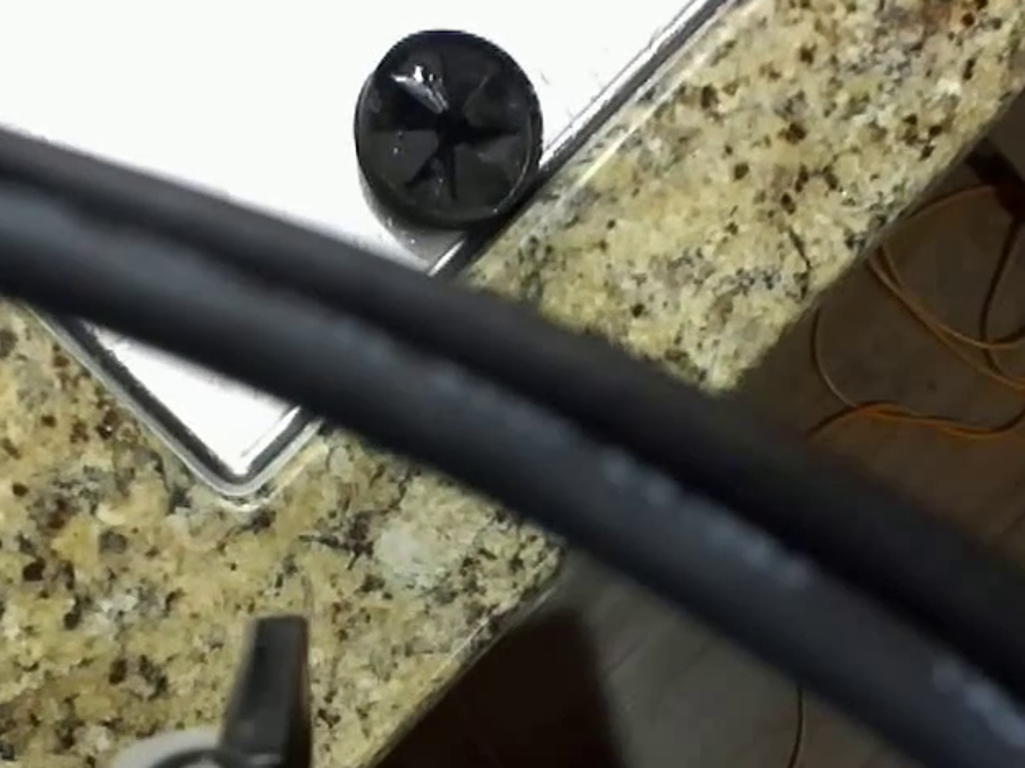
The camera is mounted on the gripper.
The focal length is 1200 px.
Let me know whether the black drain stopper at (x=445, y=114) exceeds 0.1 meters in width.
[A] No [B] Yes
A

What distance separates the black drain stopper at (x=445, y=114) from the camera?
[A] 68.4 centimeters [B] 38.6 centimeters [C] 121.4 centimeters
B

